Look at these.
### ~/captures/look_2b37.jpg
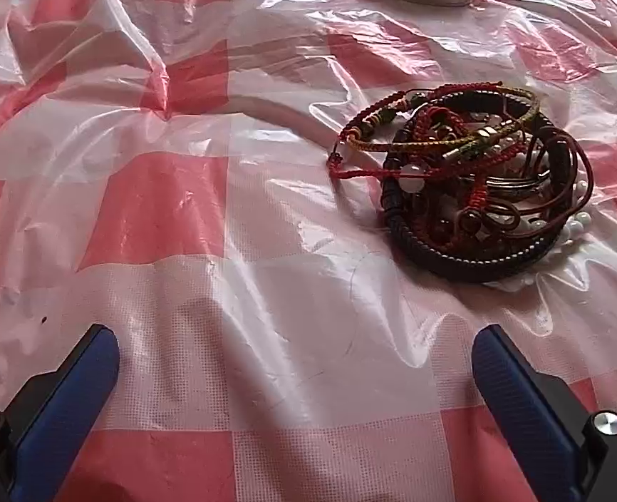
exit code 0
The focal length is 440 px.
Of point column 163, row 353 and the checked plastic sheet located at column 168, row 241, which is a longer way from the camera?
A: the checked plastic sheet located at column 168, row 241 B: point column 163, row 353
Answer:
A
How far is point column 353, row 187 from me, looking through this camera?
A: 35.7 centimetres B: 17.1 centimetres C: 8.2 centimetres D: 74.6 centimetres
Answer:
B
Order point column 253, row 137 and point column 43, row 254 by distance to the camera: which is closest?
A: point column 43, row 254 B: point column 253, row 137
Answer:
A
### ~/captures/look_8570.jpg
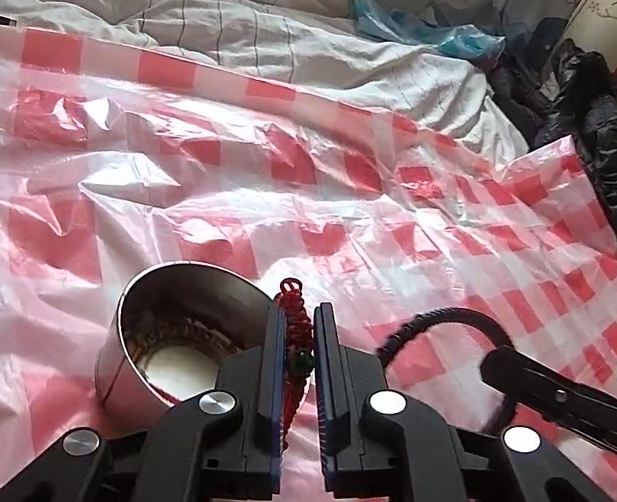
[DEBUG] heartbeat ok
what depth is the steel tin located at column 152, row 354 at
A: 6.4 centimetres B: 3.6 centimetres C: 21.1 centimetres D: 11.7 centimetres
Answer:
C
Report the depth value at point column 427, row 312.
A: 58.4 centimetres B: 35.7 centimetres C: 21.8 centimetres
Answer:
B
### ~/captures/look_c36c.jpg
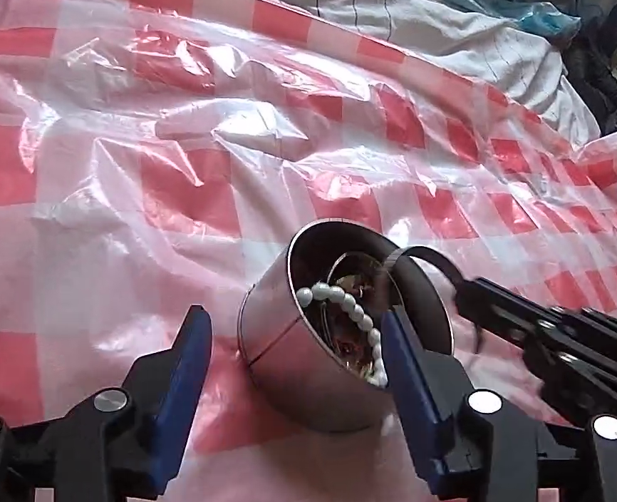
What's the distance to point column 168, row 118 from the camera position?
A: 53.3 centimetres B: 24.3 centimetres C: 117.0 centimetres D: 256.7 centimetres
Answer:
B
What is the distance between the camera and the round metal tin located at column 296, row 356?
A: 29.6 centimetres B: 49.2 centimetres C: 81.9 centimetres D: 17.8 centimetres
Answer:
D
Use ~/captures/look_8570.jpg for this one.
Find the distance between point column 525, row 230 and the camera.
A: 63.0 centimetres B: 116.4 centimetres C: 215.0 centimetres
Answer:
A
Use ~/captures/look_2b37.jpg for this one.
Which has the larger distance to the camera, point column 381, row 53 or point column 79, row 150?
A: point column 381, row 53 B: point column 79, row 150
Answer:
A
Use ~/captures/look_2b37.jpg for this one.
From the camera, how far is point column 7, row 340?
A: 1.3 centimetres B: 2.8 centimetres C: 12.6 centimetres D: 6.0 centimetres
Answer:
C
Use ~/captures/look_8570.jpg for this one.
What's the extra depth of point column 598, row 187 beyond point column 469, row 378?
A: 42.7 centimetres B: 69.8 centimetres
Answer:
A
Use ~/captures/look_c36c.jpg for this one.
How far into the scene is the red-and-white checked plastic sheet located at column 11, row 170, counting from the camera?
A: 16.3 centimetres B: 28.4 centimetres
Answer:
A
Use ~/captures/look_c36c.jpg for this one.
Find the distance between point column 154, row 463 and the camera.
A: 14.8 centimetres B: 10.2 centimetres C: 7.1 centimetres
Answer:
C
